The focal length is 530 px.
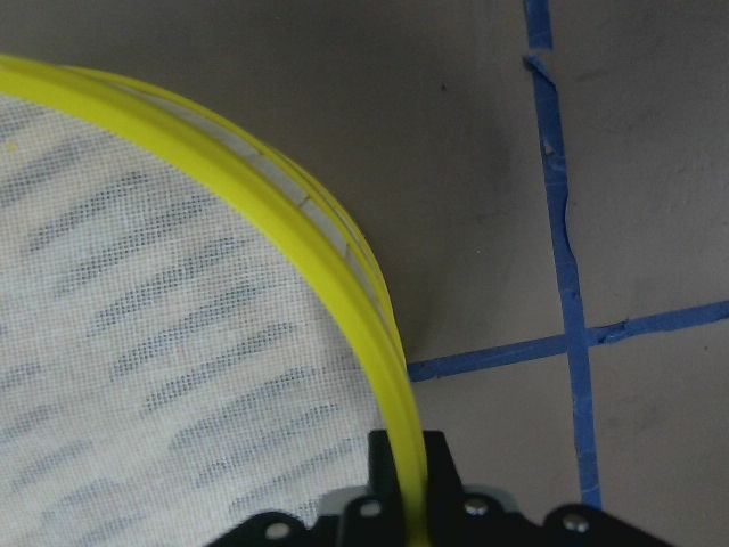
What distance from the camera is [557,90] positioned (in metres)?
0.224

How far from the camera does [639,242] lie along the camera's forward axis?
24.0 cm

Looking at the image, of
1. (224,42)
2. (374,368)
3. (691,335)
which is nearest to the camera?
(374,368)

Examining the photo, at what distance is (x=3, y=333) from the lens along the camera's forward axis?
14.5 cm

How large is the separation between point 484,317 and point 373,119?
10.3cm

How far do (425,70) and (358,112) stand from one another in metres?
0.033

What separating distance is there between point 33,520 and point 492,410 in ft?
0.626

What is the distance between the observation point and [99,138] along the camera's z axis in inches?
5.19

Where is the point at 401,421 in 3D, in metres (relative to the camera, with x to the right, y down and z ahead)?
(0.008, 0.034, 0.121)

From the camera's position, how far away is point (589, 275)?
243 millimetres

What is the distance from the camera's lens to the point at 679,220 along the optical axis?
0.238 meters

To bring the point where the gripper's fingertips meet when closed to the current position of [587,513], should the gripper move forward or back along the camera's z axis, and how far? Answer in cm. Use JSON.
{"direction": "back", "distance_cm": 5.3}

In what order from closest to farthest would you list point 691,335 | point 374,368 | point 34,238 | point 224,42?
1. point 374,368
2. point 34,238
3. point 224,42
4. point 691,335

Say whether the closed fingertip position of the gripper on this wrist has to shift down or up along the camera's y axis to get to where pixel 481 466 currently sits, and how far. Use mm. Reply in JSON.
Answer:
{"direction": "down", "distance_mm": 39}

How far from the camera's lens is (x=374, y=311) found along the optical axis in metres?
0.119

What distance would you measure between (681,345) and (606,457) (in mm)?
67

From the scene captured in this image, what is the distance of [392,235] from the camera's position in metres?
0.237

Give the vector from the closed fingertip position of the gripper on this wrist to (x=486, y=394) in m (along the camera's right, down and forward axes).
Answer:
(0.046, 0.001, 0.097)

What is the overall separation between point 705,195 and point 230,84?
8.39 inches

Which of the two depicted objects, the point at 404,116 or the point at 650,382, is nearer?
the point at 404,116

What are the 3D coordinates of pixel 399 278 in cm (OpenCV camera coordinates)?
(1.5, 0.2, 24.1)

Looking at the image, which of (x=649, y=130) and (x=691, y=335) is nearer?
(x=649, y=130)

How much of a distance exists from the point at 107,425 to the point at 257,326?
55 mm

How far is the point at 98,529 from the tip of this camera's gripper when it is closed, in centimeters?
9.8

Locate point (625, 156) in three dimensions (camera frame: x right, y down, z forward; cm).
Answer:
(11.3, -5.1, 23.1)

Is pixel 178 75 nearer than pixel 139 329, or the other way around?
pixel 139 329

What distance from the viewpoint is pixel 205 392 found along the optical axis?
153 mm
